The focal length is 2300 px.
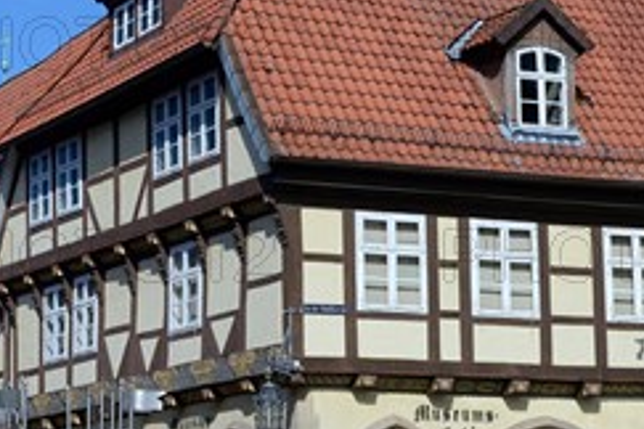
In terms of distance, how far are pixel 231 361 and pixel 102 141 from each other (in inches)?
227

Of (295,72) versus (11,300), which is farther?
(11,300)

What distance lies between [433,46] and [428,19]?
0.59 m

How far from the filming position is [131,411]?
2751cm

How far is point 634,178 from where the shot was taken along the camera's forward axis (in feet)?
106

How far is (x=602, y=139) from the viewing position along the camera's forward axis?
1285 inches

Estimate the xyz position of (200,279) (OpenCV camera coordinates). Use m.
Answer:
(-1.71, 0.91, 32.39)

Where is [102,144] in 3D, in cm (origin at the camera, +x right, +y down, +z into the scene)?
(-338, -108, 3533)

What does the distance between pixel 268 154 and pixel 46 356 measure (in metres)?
8.99

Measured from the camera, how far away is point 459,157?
31167mm

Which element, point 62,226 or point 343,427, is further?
point 62,226

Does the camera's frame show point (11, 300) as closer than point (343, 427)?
No

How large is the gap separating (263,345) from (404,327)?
1895 mm

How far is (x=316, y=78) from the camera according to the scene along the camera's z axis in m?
31.1

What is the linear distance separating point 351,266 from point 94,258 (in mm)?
6130

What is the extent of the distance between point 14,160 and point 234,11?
313 inches

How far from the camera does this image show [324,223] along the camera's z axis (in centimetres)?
3039

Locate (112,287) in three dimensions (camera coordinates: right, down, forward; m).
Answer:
(-3.18, 1.11, 34.95)

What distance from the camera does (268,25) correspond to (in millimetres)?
31482

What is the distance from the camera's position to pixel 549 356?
3187 centimetres

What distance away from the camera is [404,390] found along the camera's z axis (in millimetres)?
30839
